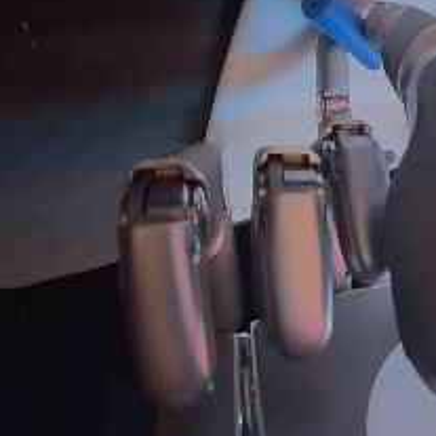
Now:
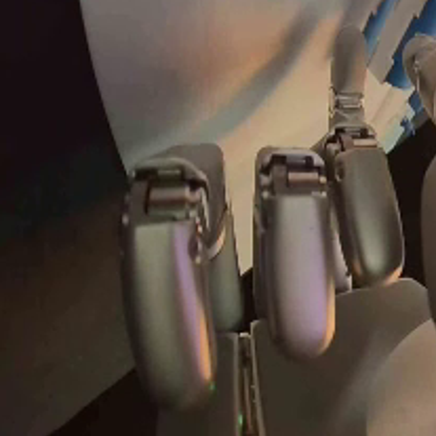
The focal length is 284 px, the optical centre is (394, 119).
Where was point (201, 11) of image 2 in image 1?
out of view
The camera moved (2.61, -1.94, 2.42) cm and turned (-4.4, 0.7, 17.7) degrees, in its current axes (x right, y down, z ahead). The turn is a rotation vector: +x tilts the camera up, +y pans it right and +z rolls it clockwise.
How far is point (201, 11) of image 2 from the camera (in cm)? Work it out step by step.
Same point in image 1: out of view, so can't triangulate
Estimated depth ≈ 7.2 cm
